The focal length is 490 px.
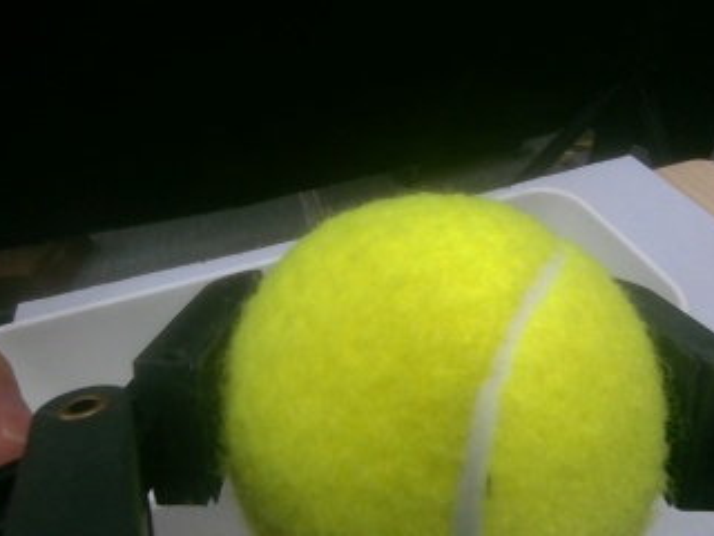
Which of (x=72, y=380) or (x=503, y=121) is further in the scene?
(x=503, y=121)

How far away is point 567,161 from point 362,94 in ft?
2.75

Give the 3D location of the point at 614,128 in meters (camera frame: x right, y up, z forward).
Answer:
(0.760, 0.411, 1.393)

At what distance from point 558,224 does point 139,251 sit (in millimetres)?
1323

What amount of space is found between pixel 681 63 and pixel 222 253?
1314 mm

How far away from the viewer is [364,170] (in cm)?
130.9

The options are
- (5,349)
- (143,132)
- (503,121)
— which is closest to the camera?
(5,349)

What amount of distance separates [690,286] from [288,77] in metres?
0.91

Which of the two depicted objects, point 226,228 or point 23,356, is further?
point 226,228

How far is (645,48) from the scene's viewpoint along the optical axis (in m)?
1.22

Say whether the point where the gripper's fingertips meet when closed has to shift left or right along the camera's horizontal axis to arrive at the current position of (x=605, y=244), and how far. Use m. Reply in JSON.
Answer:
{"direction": "right", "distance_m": 0.100}

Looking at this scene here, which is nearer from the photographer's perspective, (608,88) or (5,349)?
(5,349)

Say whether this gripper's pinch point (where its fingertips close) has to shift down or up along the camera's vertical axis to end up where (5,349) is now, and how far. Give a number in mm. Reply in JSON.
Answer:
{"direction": "down", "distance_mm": 26}

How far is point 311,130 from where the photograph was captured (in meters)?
1.16

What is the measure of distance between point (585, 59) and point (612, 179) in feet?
3.41

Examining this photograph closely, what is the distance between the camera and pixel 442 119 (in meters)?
1.26

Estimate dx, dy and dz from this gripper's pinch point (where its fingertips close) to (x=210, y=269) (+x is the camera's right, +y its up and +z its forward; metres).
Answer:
(-0.117, 0.006, 0.238)

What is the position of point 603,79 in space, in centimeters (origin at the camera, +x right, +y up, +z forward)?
(68.2, 52.2, 130.6)

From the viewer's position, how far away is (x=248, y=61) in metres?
0.98

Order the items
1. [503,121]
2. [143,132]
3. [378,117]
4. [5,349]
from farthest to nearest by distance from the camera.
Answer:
[503,121]
[378,117]
[143,132]
[5,349]

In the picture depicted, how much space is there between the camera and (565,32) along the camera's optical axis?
1160 mm

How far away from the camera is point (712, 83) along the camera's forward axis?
1.22 meters

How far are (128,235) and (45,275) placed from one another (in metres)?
0.25

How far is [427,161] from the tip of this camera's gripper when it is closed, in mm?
1296

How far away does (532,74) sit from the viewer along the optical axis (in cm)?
123.5

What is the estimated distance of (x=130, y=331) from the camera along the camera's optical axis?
21.2cm

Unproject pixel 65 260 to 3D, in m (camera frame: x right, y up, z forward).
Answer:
(-0.743, 0.020, 1.265)
